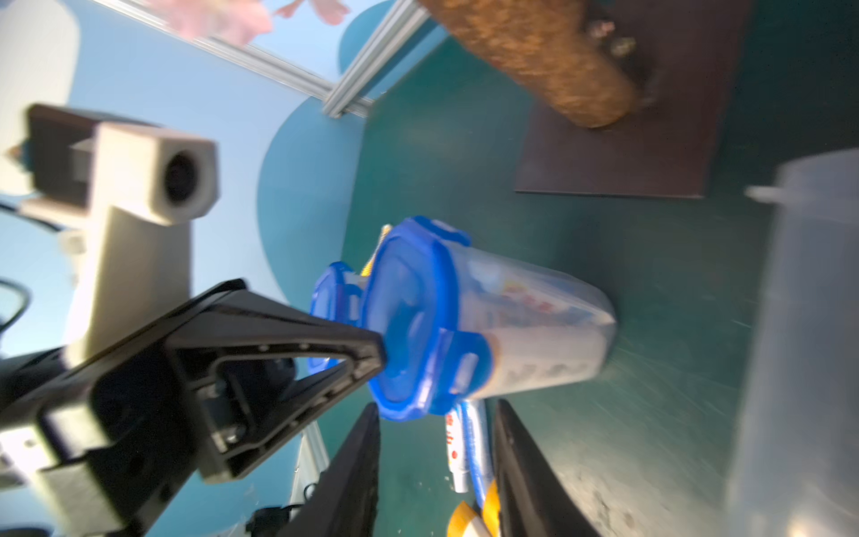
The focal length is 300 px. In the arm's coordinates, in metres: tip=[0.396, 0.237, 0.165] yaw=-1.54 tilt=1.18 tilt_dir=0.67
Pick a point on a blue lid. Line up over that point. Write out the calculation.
Blue lid: at (410, 310)
Where the gripper would land: (650, 404)
Gap right in the image ≈ -0.031 m
Gap up in the image ≈ 0.040 m
Image right, in the arm's axes = (cos(yaw), sin(yaw)) = (cos(-1.54), sin(-1.54)) = (0.031, -1.000)
Image up, in the arm's axes = (-sin(yaw), cos(yaw)) = (1.000, 0.031)
Move = gap right × image right + gap up × image up = -0.031 × (0.031, -1.000) + 0.040 × (1.000, 0.031) = (0.039, 0.032) m
Target = tip + move = (0.396, 0.237) + (0.039, 0.032) = (0.435, 0.269) m
Length of the move = √(0.039² + 0.032²) = 0.050 m
Lined up before the move (within 0.02 m)? 0.050 ≥ 0.02, so no
